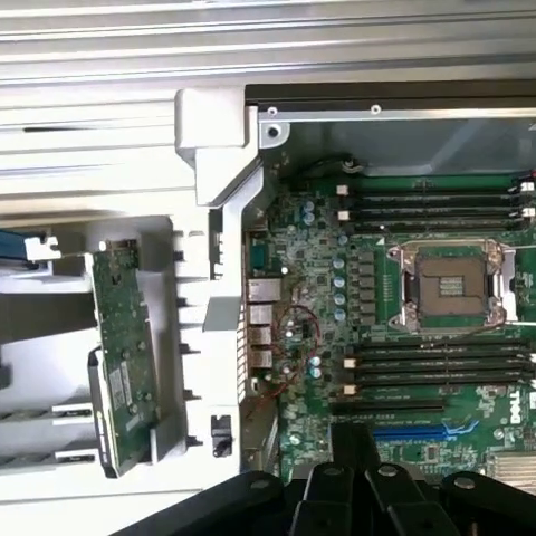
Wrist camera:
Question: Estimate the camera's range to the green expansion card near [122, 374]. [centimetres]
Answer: 30.7

